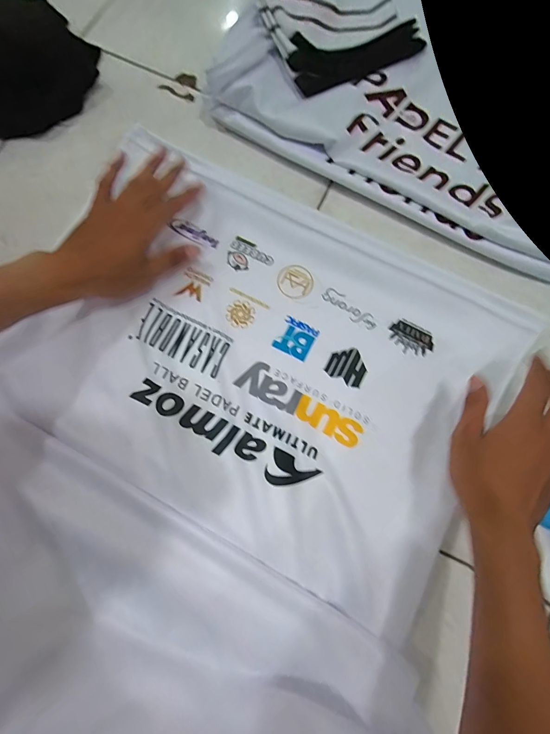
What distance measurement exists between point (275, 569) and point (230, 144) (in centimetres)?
50.0

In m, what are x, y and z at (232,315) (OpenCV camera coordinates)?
(-0.049, -0.059, 0.408)

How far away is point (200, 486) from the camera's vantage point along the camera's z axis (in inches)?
14.71

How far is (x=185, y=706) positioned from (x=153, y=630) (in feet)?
0.212

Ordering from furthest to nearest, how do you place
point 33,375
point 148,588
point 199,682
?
point 33,375
point 148,588
point 199,682

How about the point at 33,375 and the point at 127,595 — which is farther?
the point at 33,375

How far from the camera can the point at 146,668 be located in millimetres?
316

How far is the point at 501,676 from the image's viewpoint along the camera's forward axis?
22.8cm

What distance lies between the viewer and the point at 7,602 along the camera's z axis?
30.7 centimetres

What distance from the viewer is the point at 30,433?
37.1cm

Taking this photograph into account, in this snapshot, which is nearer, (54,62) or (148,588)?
(148,588)

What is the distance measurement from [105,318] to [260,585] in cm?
33.1

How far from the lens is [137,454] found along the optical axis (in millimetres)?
371

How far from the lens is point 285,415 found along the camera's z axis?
38.5cm

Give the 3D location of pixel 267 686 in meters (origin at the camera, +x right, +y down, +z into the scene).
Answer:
(-0.006, 0.278, 0.307)

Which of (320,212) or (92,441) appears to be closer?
(92,441)

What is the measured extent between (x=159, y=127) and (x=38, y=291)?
29.8 centimetres

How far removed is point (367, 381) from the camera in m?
0.398

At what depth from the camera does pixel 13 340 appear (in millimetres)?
395

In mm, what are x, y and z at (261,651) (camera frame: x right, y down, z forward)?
(-13, 261, 325)

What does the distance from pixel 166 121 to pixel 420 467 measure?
1.779ft

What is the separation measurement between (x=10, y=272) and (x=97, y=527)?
0.252 meters

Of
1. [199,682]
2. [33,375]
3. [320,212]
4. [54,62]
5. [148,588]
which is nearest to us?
[199,682]
